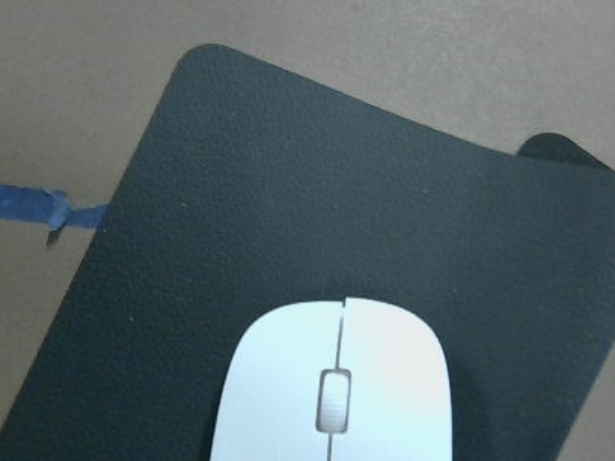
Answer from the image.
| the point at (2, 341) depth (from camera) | 8 inches |
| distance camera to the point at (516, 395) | 8 inches |
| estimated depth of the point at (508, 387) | 8 inches |
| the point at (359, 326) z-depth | 7 inches |
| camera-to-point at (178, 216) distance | 8 inches |
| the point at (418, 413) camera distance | 7 inches |
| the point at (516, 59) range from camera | 9 inches |
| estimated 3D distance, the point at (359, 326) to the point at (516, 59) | 4 inches |
